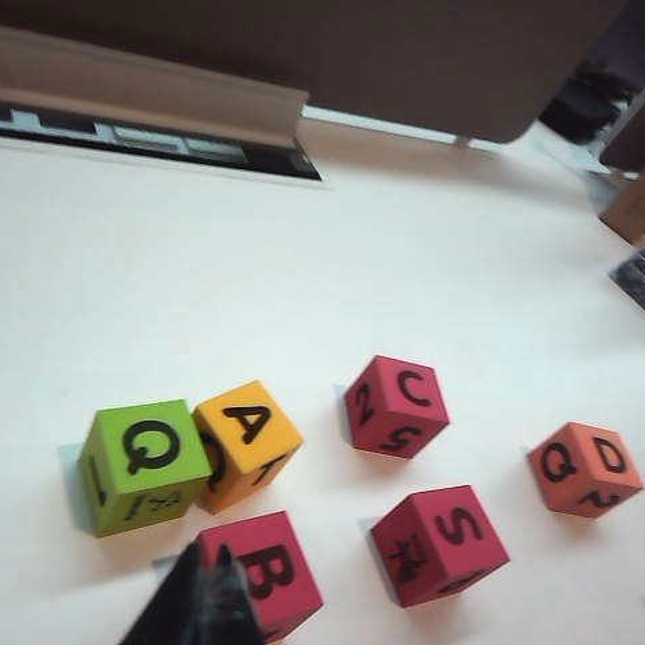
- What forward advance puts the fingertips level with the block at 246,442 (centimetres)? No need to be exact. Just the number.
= 21
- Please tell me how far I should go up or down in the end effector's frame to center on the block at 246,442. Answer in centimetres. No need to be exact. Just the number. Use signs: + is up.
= -15
